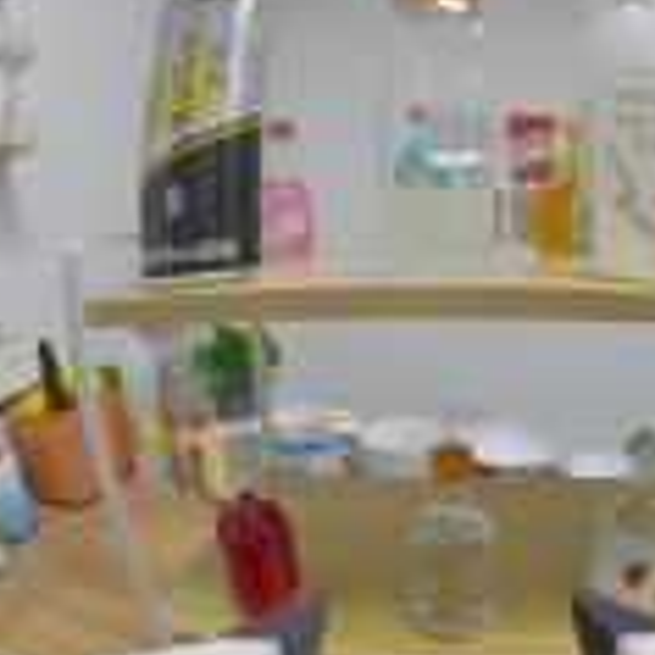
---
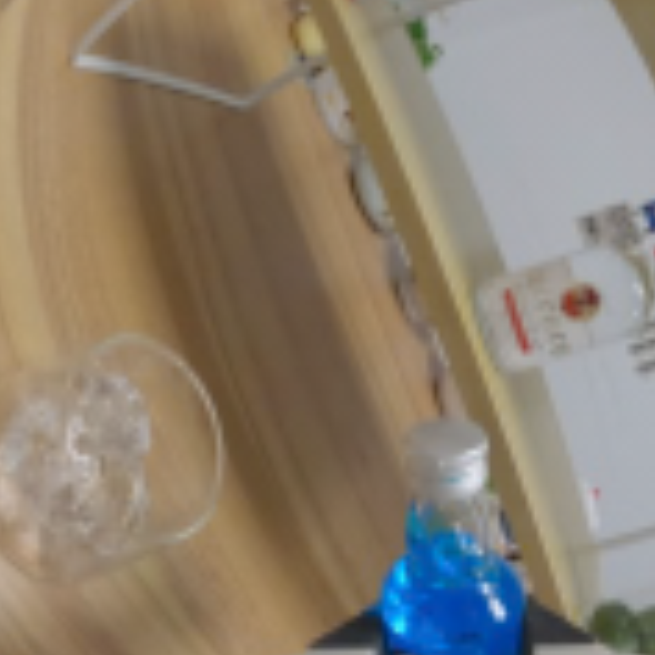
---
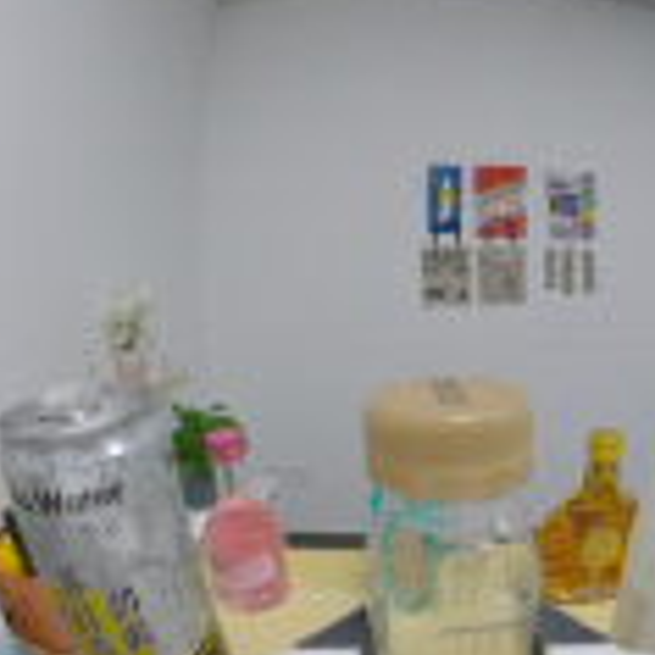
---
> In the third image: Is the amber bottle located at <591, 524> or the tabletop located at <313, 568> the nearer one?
the amber bottle
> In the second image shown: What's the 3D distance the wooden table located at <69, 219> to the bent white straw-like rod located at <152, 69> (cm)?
around 15.9 cm
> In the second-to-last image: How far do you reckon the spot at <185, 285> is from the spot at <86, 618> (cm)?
around 19.3 cm
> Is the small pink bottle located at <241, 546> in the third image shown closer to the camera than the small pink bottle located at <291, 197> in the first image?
yes
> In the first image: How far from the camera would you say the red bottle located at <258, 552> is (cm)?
around 20.9 cm
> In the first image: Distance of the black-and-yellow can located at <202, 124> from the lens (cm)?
around 17.6 cm
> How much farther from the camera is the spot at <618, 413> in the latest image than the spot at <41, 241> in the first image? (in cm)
80.6 cm
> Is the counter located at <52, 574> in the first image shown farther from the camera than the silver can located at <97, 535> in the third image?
yes
